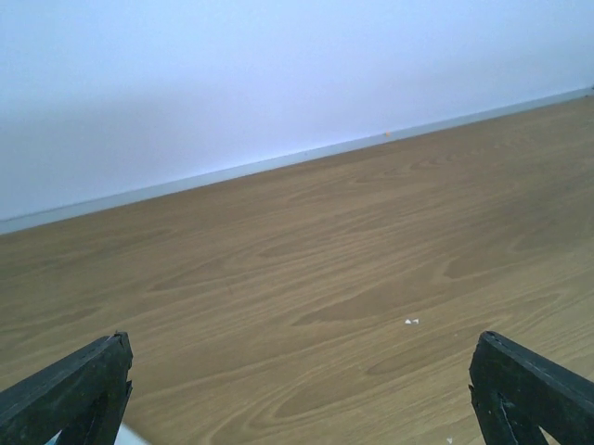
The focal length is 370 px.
The image puts the surface at 244,165 at a depth of 20 in.
The image puts the surface at 424,96 at a depth of 22 in.
The image puts the surface at 197,255 at a depth of 17 in.
The image puts the surface at 128,311 at a depth of 15 in.
The image puts the surface at 25,63 at a depth of 12 in.
The image puts the surface at 542,401 at a depth of 3 in.
The direct distance between the surface at 559,419 and the surface at 244,165 works out to 19 in.
The 3D distance between the surface at 424,96 and the surface at 128,311 comes to 20 in.
